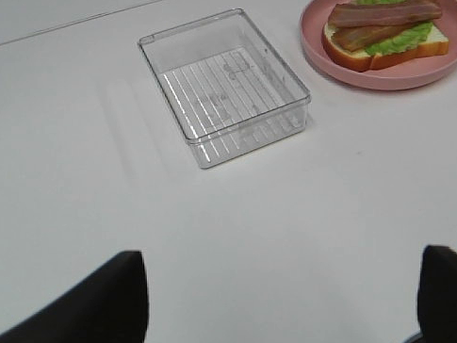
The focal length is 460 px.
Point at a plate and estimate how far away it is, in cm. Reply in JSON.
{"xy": [416, 73], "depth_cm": 54.3}
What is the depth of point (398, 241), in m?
0.41
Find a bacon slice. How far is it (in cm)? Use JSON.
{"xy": [413, 9], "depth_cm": 56.4}
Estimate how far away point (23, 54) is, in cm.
61.7
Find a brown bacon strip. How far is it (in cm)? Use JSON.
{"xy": [352, 38], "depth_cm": 54.9}
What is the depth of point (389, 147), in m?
0.48
